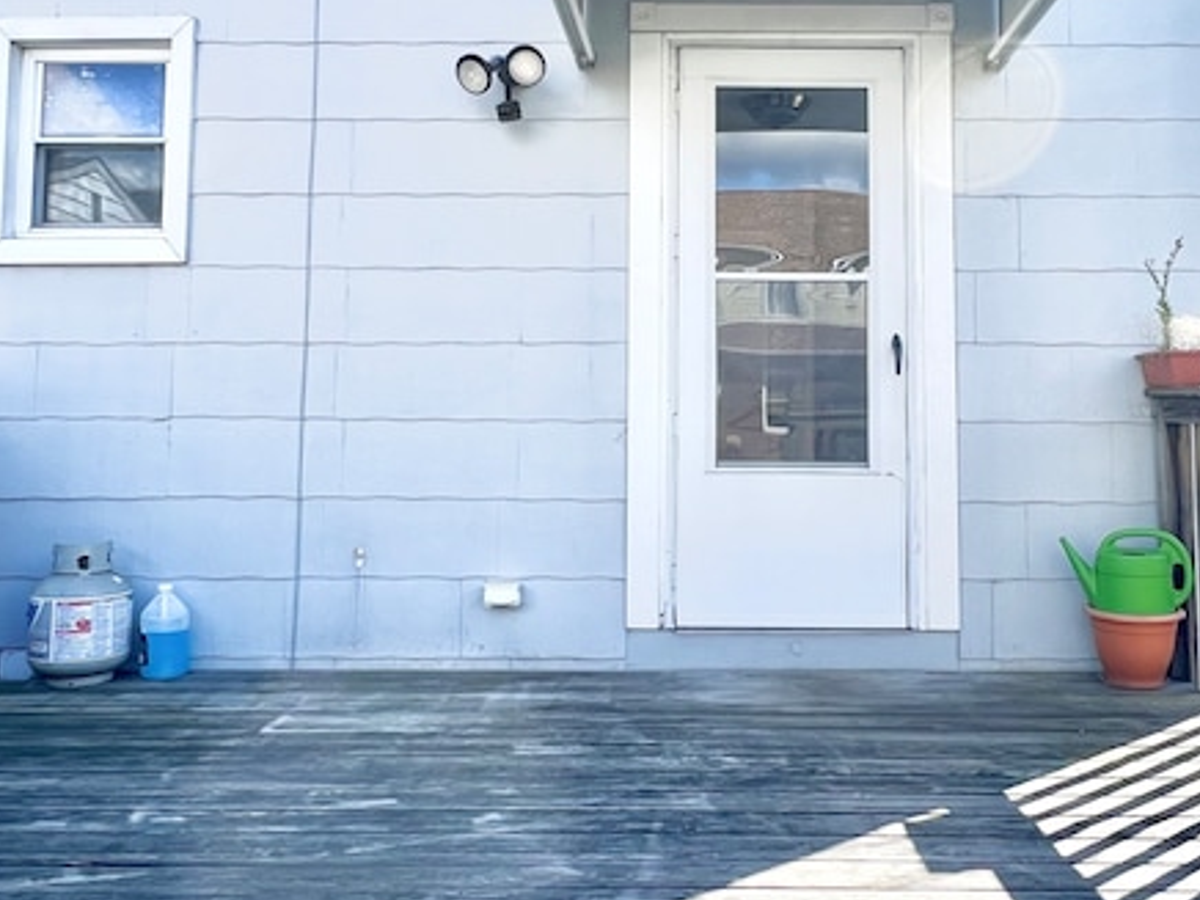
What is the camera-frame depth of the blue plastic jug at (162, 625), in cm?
319.1
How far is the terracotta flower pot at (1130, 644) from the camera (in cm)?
304.9
